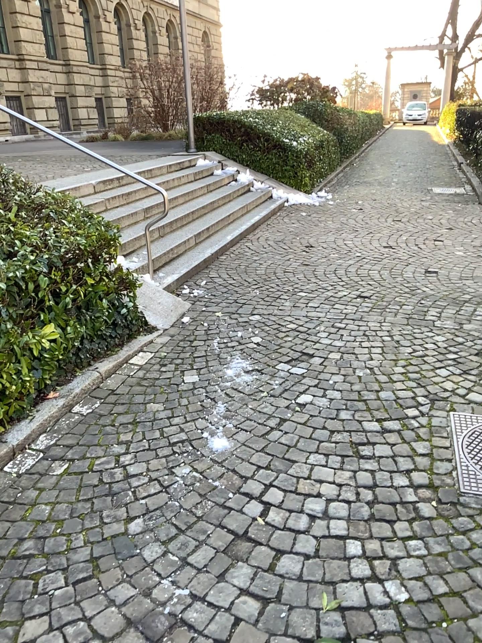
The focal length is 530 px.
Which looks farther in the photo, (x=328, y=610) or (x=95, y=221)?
(x=95, y=221)

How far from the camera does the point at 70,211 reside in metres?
3.99

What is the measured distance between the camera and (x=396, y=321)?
14.0ft

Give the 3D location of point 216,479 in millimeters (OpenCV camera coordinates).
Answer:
(-113, 778, 2502)

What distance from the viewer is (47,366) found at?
3205mm

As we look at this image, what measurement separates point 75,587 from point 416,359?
256 centimetres

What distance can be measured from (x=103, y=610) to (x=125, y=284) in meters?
2.58

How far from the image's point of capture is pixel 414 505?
2.29 meters

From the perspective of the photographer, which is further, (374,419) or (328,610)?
(374,419)

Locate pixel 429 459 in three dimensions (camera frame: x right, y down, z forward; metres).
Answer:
(0.92, 0.71, 2.59)

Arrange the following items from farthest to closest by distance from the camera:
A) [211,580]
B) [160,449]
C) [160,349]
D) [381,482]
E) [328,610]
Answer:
1. [160,349]
2. [160,449]
3. [381,482]
4. [211,580]
5. [328,610]

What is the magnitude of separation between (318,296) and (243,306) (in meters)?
0.72

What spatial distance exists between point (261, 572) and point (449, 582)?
68 centimetres

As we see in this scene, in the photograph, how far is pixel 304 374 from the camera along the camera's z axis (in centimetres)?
349

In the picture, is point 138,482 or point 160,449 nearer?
point 138,482

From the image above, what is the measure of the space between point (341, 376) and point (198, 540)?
1.61 m

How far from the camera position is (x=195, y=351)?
3914mm

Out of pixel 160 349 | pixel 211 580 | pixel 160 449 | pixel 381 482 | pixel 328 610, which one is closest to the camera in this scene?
pixel 328 610

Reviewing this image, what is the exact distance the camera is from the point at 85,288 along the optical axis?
142 inches

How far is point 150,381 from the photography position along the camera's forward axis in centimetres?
349

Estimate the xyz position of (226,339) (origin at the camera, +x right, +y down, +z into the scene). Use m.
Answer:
(-0.11, 0.19, 4.11)

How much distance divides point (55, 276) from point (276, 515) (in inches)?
81.5

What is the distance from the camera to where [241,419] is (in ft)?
9.84
